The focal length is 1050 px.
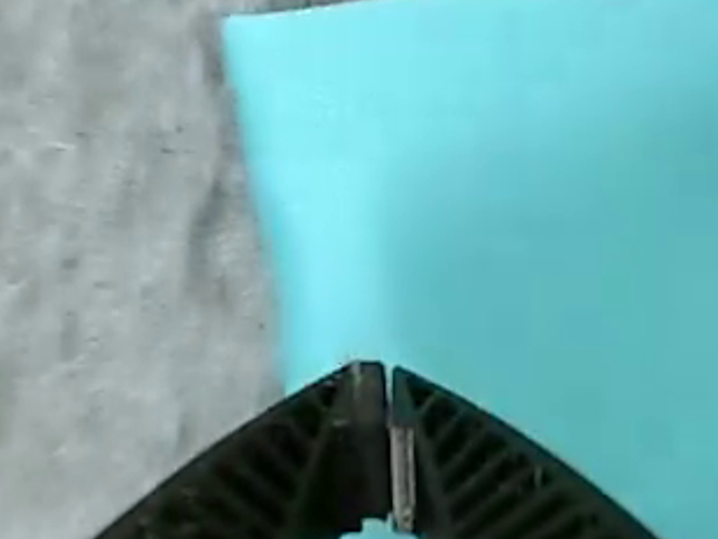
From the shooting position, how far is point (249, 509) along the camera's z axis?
0.105 metres

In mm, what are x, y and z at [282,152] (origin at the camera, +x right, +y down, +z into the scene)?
(-12, -19, 167)

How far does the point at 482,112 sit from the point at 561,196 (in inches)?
0.71

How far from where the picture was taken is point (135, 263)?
0.173 meters

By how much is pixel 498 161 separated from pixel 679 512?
0.061 m

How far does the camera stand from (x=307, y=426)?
12.1cm

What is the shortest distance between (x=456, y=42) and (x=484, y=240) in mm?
31

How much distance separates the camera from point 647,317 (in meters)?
0.166

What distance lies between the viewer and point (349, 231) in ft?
0.545

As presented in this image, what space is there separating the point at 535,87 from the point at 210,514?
0.089m

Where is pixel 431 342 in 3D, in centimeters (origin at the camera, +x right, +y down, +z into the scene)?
(1.1, 1.2, 16.6)

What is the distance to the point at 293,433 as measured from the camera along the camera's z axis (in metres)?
0.116

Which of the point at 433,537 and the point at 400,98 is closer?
the point at 433,537

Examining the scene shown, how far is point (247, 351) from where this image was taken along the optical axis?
174 millimetres

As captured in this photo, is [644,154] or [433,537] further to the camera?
[644,154]

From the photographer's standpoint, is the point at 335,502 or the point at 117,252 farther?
the point at 117,252

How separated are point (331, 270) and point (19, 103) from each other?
56 mm

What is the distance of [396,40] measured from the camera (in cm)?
16.3

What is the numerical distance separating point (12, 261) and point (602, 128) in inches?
3.78

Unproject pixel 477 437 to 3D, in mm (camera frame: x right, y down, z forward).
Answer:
(13, 18, 115)

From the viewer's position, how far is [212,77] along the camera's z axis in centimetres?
17.2
